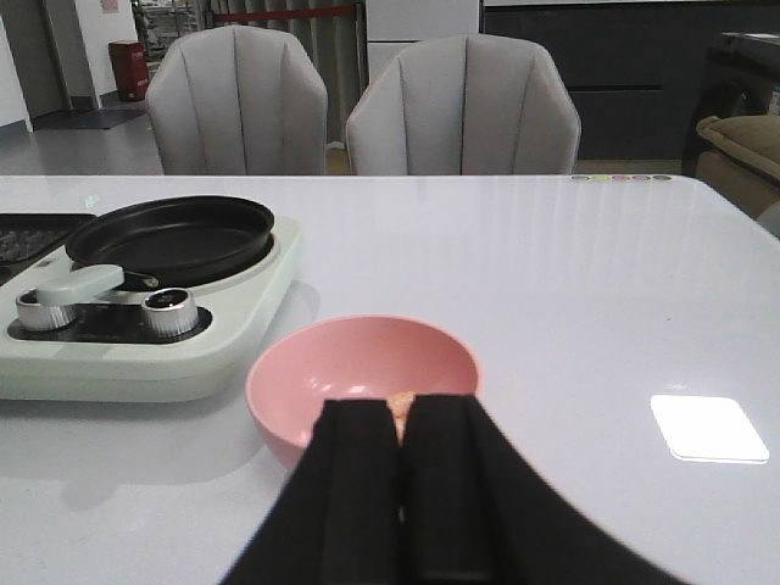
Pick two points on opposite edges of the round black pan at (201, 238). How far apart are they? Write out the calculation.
Real size ≈ 15.3 cm
Edge pixels: (70, 255), (270, 231)
Size in pixels = √((270 − 70)² + (255 − 231)²) = 201 px
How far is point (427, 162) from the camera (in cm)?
133.1
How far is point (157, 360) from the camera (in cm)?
36.0
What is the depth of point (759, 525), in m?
0.31
